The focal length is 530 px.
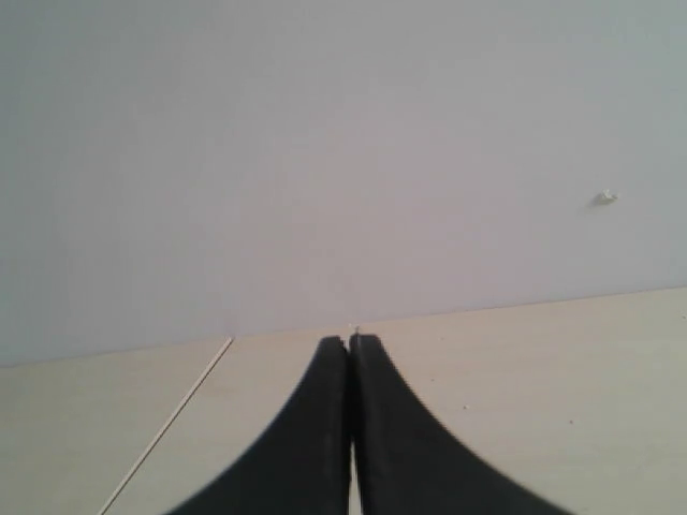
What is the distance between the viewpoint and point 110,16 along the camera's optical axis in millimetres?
612

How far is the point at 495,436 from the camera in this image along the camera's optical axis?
46.8 centimetres

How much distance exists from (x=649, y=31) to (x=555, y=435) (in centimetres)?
40.6

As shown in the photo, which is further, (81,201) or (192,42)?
(81,201)

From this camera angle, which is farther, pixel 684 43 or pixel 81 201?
pixel 81 201

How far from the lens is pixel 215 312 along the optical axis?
756mm

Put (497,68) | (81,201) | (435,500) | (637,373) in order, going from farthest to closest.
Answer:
(81,201), (497,68), (637,373), (435,500)

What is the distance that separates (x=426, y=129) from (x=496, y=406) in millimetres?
307

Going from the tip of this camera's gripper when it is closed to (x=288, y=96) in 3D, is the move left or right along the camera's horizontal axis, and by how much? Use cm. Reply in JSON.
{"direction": "left", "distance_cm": 6.4}

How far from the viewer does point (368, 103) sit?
23.92 inches

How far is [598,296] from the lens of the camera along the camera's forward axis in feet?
2.188

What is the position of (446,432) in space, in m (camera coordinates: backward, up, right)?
(-0.078, -0.029, 0.015)

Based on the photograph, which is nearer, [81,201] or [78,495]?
[78,495]

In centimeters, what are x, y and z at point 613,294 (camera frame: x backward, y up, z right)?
(-66.1, -7.5, 33.7)

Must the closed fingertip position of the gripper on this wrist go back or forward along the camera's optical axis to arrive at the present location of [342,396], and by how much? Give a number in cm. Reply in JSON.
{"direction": "back", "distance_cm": 2.9}

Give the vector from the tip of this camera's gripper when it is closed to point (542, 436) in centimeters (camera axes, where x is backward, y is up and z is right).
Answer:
(-33.5, -14.1, 16.9)

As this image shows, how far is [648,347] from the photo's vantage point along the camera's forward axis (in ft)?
1.779

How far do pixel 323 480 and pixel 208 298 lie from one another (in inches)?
27.98

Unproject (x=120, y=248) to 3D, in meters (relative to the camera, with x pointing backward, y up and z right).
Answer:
(-0.736, -0.020, -0.306)

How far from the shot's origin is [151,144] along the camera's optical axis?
2.188 ft

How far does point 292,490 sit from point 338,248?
0.624 metres

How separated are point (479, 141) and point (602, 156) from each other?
5.33 inches

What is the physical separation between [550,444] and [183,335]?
0.529m

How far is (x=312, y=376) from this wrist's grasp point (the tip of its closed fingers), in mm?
25

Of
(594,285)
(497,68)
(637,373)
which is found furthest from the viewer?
(594,285)

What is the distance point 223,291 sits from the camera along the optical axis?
2.428ft

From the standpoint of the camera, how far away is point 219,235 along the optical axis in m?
0.706
